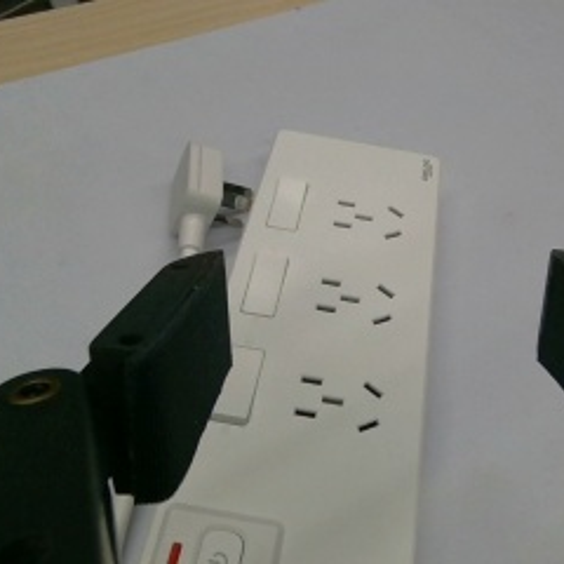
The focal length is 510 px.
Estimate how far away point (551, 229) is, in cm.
27.2
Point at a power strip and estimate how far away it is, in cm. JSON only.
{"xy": [299, 492], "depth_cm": 17.1}
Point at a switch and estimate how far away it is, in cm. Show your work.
Position in the image: (233, 407)
Endpoints: (229, 421), (247, 348)
Size in the image = √((247 - 229)² + (421 - 348)²) = 75 px
Actual size ≈ 2.8 cm
Depth = focal length × actual size / size in the image = 510 × 2.8 / 75 = 19.0 cm
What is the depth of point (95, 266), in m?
0.24
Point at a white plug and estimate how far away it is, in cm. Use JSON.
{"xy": [198, 182], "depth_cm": 22.5}
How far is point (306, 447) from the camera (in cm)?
17.9
